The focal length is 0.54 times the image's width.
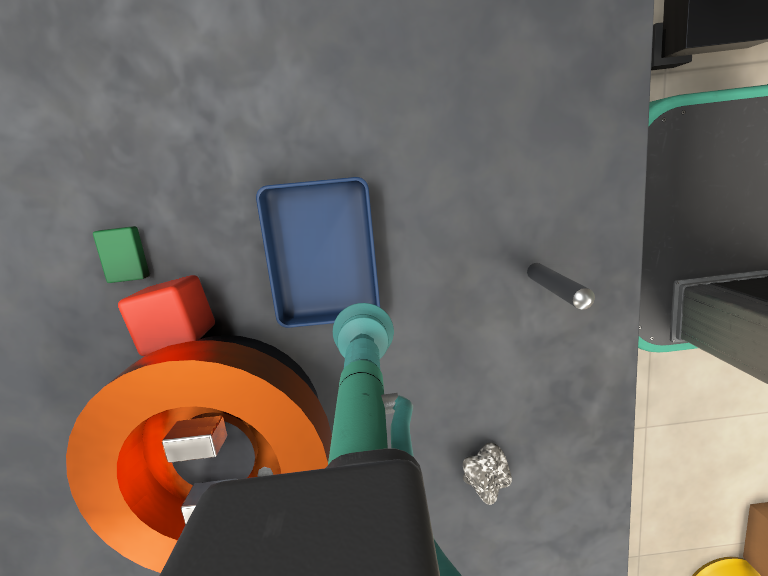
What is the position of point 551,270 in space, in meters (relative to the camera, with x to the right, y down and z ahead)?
(0.141, -0.015, 0.358)

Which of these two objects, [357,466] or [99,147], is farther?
[99,147]

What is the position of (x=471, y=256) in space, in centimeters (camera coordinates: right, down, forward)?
(7.9, -2.8, 38.5)

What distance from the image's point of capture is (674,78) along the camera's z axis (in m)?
1.058

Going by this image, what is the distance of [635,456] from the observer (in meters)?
1.340

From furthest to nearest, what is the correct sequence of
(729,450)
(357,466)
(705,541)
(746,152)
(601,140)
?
1. (705,541)
2. (729,450)
3. (746,152)
4. (601,140)
5. (357,466)

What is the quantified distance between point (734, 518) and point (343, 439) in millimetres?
1891

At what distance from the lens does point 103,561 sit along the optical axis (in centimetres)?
45.5

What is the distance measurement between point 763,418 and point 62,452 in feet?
5.776

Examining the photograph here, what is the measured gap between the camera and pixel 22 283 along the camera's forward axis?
0.376m

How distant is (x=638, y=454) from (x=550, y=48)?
1393 millimetres

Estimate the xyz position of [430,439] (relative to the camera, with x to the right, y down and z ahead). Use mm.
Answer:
(47, 154, 433)

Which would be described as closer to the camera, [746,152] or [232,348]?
[232,348]

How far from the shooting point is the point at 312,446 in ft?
1.079

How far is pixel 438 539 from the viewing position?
46.5cm

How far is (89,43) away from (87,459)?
0.319 metres

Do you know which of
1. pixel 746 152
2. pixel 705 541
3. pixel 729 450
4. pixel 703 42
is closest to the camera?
pixel 746 152

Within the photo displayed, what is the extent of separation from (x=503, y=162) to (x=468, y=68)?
0.080 meters

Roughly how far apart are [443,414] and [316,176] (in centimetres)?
25.8

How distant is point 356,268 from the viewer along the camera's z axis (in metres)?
0.379

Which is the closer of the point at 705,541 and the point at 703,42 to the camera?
the point at 703,42

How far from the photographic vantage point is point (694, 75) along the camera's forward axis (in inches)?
41.64

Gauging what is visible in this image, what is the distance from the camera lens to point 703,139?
844 millimetres
